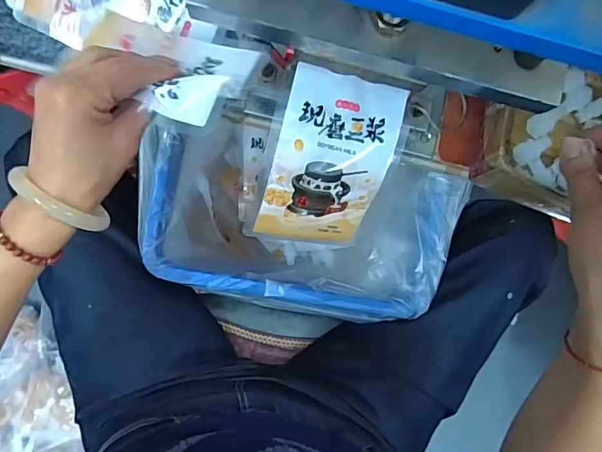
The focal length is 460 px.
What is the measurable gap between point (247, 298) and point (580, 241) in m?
0.375

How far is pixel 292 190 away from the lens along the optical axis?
38.1 centimetres

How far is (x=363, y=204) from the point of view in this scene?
40.1 cm

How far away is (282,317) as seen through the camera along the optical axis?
2.092 ft

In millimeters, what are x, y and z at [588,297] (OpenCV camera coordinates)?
(188, 47, 300)

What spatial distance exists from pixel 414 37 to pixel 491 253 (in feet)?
1.242

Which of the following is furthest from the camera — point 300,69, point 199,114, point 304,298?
point 304,298

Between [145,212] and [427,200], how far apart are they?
343 mm

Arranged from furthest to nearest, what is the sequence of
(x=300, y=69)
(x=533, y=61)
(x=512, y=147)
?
(x=512, y=147) > (x=300, y=69) > (x=533, y=61)

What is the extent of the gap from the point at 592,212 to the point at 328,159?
19.0 centimetres

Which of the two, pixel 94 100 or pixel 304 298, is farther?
pixel 304 298

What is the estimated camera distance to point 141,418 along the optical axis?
48.2 cm

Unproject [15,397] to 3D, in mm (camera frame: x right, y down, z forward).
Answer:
(-536, 322, 861)

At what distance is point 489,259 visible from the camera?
1.899 feet

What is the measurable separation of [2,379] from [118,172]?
0.810 m

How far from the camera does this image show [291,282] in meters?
0.566

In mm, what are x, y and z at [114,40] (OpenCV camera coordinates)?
(-156, -155, 384)

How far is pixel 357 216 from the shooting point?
0.413 meters

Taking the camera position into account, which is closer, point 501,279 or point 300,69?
point 300,69

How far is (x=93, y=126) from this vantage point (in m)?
0.294

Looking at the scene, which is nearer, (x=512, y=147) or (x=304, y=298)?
(x=512, y=147)

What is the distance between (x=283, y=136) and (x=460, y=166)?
0.614 feet

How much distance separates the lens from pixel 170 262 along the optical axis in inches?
22.09
